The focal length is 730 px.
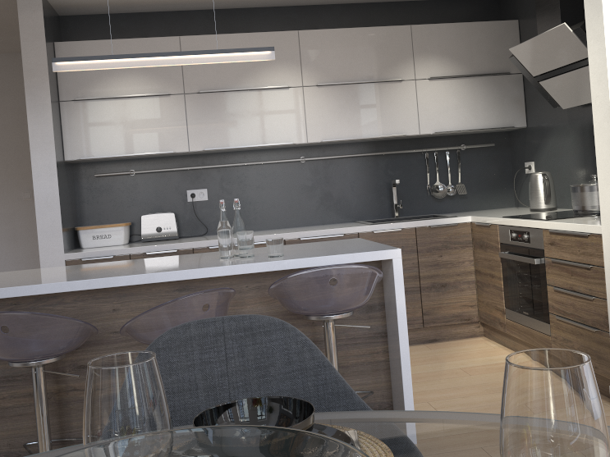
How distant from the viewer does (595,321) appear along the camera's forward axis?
3.52m

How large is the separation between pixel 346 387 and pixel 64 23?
14.7ft

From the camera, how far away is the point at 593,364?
3577 millimetres

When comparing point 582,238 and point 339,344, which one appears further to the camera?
point 582,238

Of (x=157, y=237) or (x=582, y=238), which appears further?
(x=157, y=237)

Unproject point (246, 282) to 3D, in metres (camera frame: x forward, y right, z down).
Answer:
(3.20, -0.25, 0.24)

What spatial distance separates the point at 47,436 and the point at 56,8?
318 cm

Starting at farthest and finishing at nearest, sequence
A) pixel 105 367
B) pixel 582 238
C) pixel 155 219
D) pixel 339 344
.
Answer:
pixel 155 219
pixel 582 238
pixel 339 344
pixel 105 367

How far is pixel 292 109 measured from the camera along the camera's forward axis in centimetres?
508

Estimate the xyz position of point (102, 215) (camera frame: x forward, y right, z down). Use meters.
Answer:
(5.24, -1.45, -0.10)

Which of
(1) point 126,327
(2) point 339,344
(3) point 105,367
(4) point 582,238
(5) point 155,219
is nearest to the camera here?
(3) point 105,367

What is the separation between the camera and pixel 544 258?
13.1ft

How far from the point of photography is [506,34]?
5282mm

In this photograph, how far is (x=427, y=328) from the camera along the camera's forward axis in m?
5.04

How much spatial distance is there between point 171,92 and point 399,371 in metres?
2.71

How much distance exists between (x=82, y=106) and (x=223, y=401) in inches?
152

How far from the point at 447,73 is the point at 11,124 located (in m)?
3.71

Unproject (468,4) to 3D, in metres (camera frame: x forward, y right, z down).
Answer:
(5.56, 1.27, -1.74)

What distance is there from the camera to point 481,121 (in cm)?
528

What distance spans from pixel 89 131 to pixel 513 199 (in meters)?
3.21

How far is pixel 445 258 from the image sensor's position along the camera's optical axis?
499 cm

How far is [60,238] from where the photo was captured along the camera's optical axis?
4.62 metres

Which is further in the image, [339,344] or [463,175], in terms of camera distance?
[463,175]
